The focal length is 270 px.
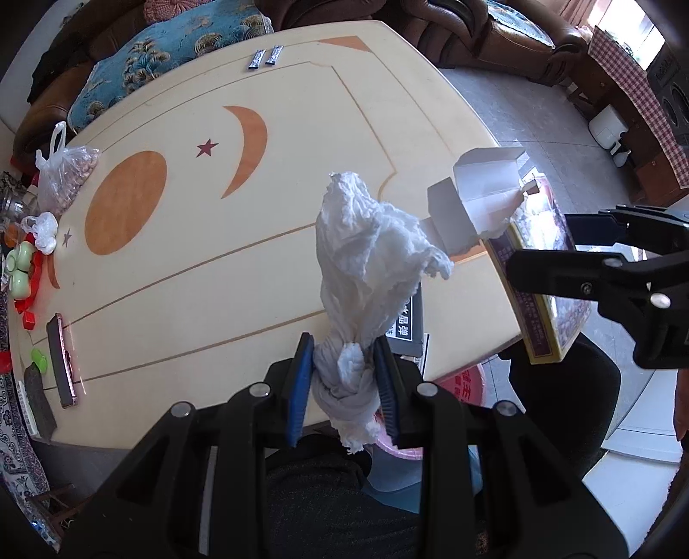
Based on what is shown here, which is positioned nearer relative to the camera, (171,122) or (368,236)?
(368,236)

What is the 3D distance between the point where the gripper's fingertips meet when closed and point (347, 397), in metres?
0.032

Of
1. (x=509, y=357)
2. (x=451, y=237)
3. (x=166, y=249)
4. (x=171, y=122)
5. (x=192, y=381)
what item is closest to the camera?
(x=451, y=237)

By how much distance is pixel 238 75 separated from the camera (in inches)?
14.87

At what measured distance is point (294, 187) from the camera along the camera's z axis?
0.318 meters

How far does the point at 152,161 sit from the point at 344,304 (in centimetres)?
44.6

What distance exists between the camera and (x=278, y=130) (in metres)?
0.341

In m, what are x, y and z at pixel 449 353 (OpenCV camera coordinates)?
(0.120, 0.089, 0.278)

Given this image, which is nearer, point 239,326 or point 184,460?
point 184,460

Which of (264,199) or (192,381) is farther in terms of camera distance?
(264,199)

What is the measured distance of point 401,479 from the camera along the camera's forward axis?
51.7cm

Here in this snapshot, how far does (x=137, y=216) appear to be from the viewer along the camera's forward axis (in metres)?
0.305

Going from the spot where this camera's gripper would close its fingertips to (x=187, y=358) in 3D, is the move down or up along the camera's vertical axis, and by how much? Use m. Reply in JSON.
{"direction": "down", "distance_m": 0.063}

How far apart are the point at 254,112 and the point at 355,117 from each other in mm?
163

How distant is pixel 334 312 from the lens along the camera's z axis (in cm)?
10.7

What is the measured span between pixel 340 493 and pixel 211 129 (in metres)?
0.611

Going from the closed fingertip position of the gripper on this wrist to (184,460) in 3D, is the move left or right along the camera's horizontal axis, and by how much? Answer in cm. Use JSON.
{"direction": "left", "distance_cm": 4.0}

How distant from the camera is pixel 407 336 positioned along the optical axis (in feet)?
0.741

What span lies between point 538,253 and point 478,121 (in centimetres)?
41.7

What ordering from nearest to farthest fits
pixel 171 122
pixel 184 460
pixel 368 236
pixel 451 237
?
pixel 184 460 → pixel 368 236 → pixel 451 237 → pixel 171 122

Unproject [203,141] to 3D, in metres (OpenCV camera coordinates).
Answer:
(-0.224, -0.213, 0.336)

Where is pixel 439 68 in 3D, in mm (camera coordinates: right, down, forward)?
(507, -1125, 1035)

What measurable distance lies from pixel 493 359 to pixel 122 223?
99.4 centimetres

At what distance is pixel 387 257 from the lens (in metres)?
0.097

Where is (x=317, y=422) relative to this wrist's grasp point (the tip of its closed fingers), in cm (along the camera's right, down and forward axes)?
(-3.0, 12.5, 12.7)

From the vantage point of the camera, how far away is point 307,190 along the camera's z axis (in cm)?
31.7

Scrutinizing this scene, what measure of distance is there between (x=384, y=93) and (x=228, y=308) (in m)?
0.408
